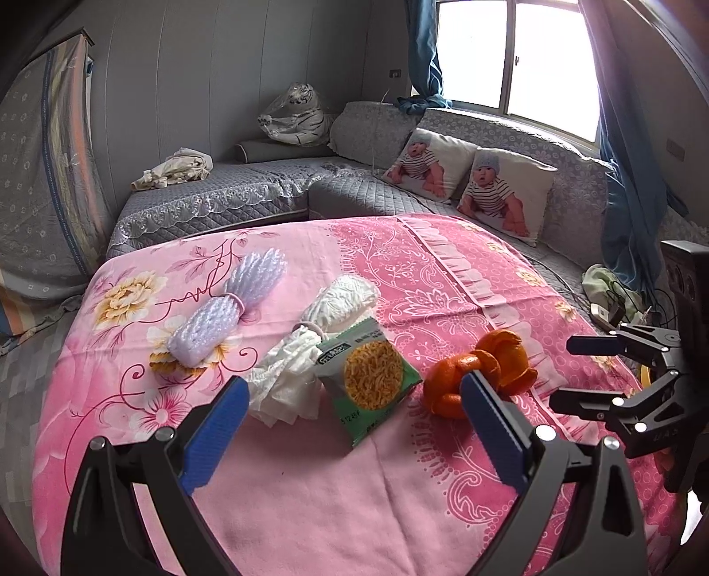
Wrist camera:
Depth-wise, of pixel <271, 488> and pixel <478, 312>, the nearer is pixel <271, 488>.
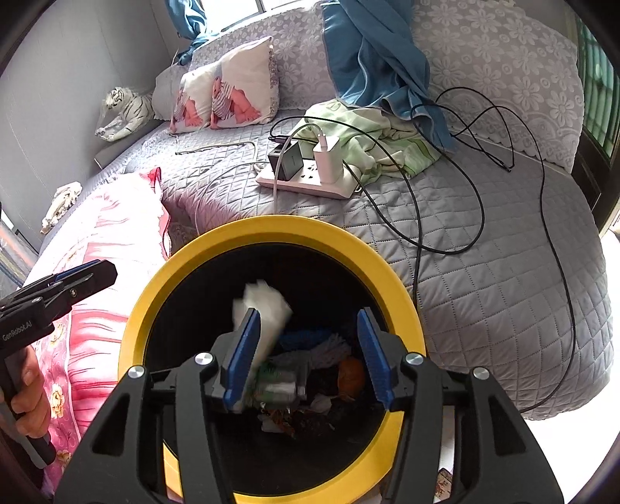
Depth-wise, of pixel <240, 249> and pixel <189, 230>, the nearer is pixel <240, 249>.
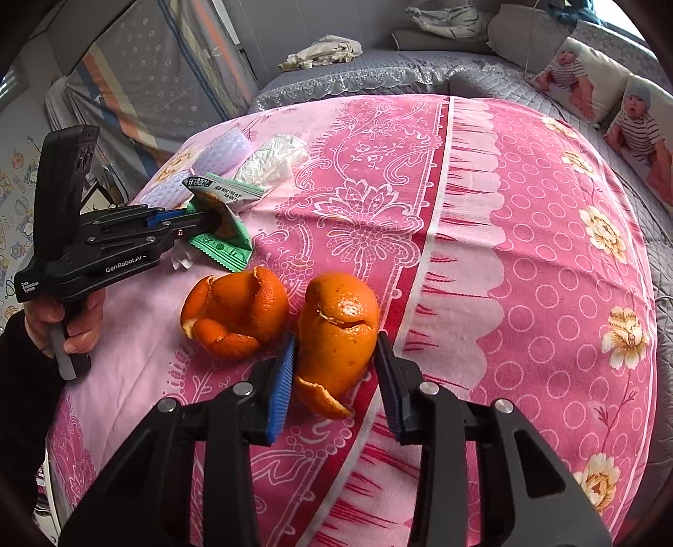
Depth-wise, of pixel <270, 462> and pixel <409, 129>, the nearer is pixel <270, 462>.
